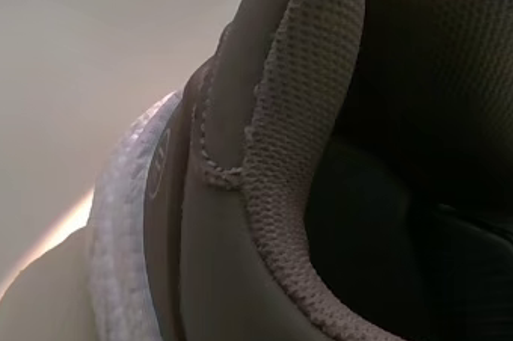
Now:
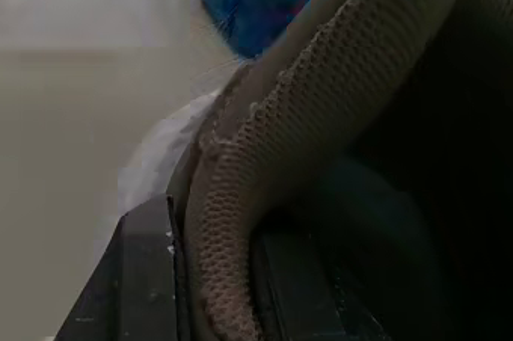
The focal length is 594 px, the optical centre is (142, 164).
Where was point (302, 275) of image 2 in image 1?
on the gripper
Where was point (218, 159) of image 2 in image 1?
on the gripper
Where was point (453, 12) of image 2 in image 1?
on the gripper
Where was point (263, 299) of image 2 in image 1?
on the gripper
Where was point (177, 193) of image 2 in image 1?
on the gripper
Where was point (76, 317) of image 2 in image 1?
on the gripper
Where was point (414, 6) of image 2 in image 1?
on the gripper
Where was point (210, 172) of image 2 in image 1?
on the gripper
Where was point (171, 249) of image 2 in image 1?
on the gripper
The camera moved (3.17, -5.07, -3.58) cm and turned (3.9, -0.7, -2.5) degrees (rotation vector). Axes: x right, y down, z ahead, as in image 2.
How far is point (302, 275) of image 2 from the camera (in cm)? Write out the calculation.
Match in image 1: it moves with the camera, so can't triangulate
Estimated depth ≈ 6.8 cm
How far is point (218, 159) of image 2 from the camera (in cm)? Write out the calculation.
Match in image 1: it moves with the camera, so can't triangulate
Estimated depth ≈ 7.2 cm
